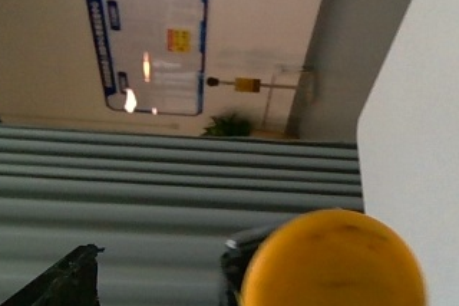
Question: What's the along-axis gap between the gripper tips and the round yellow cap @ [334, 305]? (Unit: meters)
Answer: 0.013 meters

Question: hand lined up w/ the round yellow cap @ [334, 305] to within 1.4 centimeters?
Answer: no

